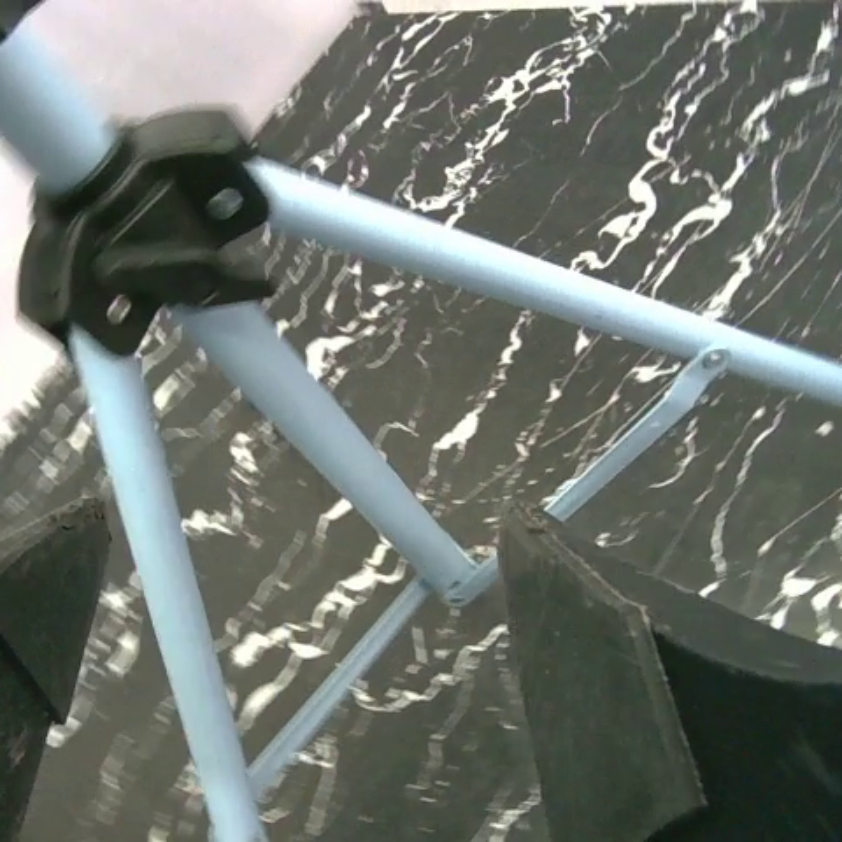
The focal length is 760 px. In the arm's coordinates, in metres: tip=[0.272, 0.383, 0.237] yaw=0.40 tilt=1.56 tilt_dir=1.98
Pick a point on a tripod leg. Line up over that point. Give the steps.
Tripod leg: pixel (109, 372)
Where the gripper would land: (588, 779)
Offset right in the picture ≈ -0.032 m
Offset up in the picture ≈ 0.032 m
Picture right, in the arm's axes = (cos(yaw), sin(yaw)) = (cos(0.40), sin(0.40)) = (0.921, 0.389)
Picture up, in the arm's axes = (-sin(yaw), cos(yaw)) = (-0.389, 0.921)
Move = offset right · picture right + offset up · picture up = -0.032 · (0.921, 0.389) + 0.032 · (-0.389, 0.921) = (-0.042, 0.017) m
Target = tip + move = (0.272, 0.383) + (-0.042, 0.017) = (0.230, 0.400) m
Length of the move = √((-0.042)² + 0.017²) = 0.045 m
Already lined up (within 0.02 m)? 0.045 ≥ 0.02, so no
